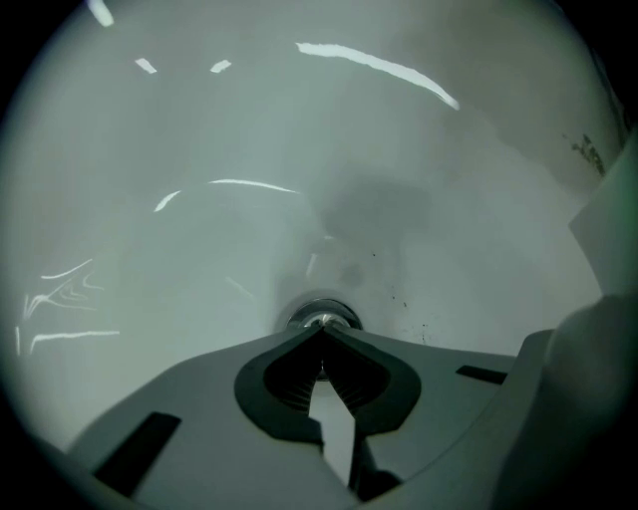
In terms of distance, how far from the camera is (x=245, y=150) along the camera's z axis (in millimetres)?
241

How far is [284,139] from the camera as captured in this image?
0.236 metres
